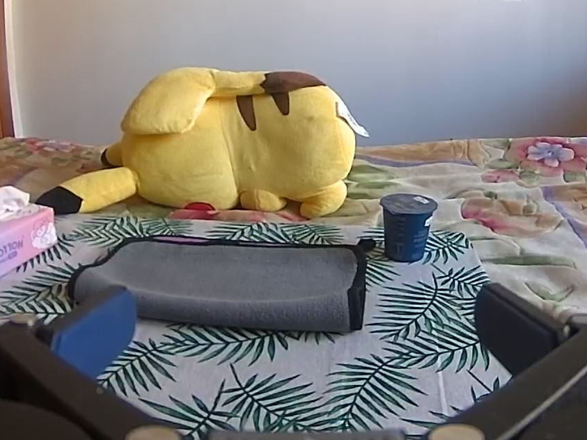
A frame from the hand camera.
In this photo, which way must the yellow plush toy @ (221, 140) travel vertically to reach the dark blue cup @ (407, 215): up or down?
=> down
The grey towel @ (183, 281) is where the dark blue cup @ (407, 215) has to end up. Which way does it move, left or right?
=> left
In the photo, is the dark blue cup @ (407, 215) right or left of the yellow plush toy @ (221, 140)?
=> right
The yellow plush toy @ (221, 140) is staying where it is; to get the grey towel @ (183, 281) there, must it go farther from the camera or closer to it?
=> farther
Does the dark blue cup @ (407, 215) measure more than 8.6 cm in width?
=> nope
Tell me whether the grey towel @ (183, 281) needs to go down or up in the image to reach the yellow plush toy @ (221, 140).
=> up
